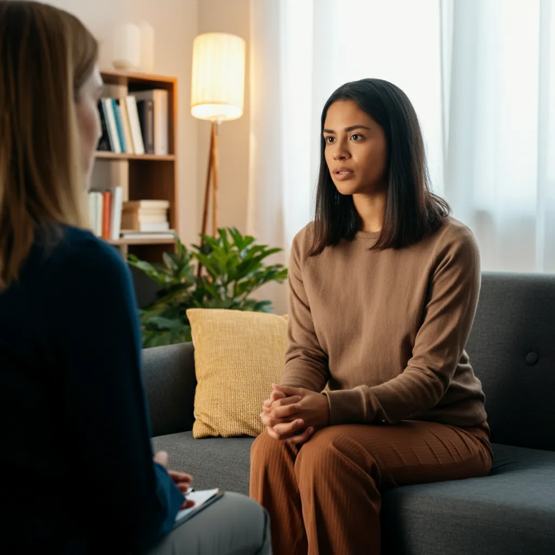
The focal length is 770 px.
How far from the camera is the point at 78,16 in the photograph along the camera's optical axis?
3414 mm

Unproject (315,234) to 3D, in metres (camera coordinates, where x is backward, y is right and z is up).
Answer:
(-1.95, 0.10, 0.11)

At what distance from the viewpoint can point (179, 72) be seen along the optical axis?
3857 mm

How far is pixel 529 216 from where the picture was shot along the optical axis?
247cm

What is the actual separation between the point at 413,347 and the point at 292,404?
327 mm

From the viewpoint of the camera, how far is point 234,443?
6.60 feet

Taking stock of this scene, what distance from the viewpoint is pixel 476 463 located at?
1654 mm

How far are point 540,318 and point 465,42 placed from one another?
1.08 m

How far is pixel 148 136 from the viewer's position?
3.44 m

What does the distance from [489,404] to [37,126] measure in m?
1.53

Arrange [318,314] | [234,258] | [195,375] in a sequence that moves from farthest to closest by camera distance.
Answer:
[234,258] → [195,375] → [318,314]

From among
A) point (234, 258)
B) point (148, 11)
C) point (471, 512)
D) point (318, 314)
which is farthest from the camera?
point (148, 11)

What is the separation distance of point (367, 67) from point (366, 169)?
128 centimetres

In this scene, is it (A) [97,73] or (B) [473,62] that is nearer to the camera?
(A) [97,73]

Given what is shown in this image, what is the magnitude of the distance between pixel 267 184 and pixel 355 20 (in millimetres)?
788

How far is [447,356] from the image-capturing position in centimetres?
165

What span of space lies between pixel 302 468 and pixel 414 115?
2.81ft

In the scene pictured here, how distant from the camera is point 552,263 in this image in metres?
2.40

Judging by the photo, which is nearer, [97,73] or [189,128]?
[97,73]

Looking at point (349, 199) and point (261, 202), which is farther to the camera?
point (261, 202)

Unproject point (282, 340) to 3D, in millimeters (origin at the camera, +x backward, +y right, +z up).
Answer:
(-2252, 13, -184)

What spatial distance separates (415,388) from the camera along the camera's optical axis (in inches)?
63.6

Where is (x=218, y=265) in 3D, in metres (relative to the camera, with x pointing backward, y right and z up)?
(-2.92, -0.22, 0.04)
